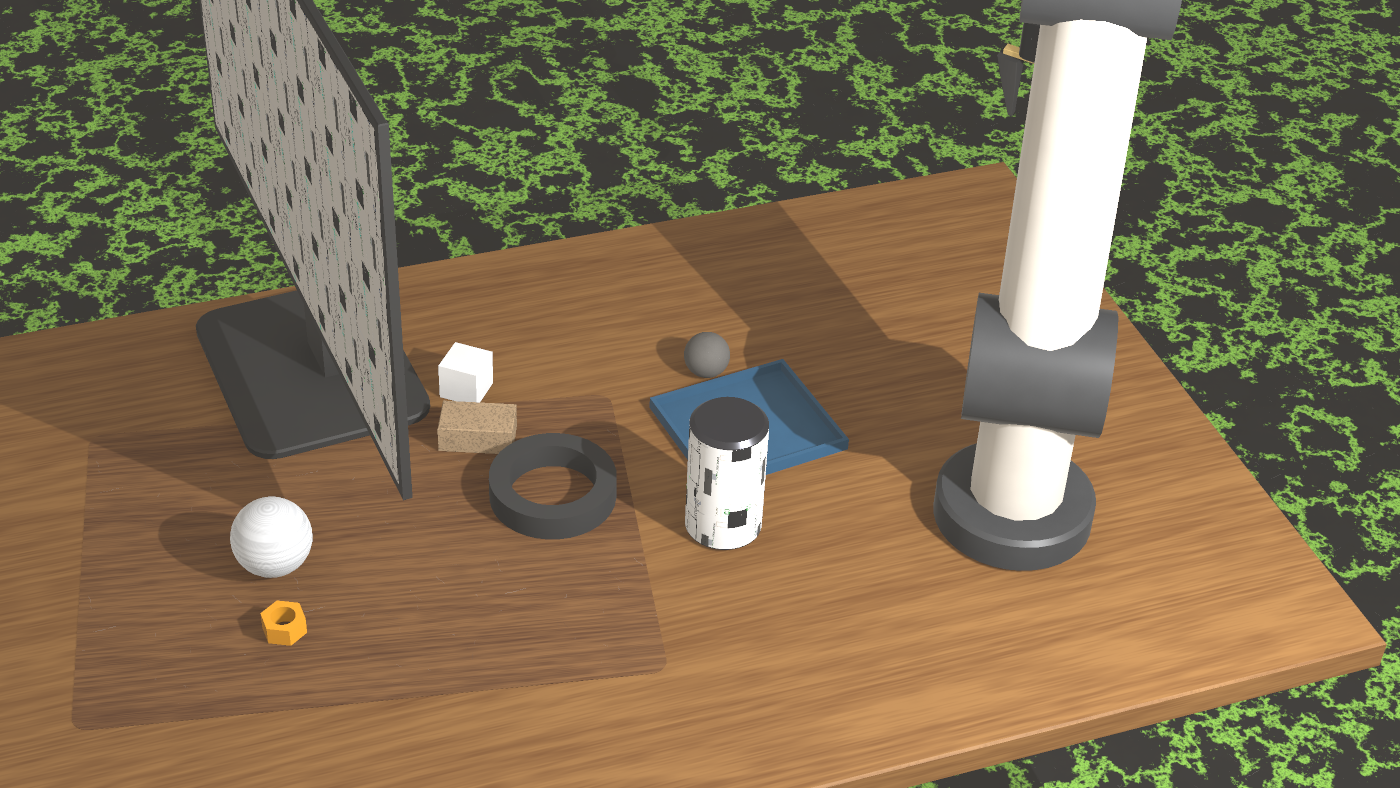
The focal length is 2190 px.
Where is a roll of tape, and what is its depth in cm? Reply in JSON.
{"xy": [552, 515], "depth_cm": 185.8}
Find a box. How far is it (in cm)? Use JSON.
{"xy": [476, 427], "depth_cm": 193.6}
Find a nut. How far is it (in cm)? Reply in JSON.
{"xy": [282, 615], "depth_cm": 178.1}
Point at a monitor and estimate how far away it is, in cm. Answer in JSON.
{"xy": [321, 236], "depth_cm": 181.5}
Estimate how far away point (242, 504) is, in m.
1.889
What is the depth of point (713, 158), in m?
3.732
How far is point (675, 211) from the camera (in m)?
3.609
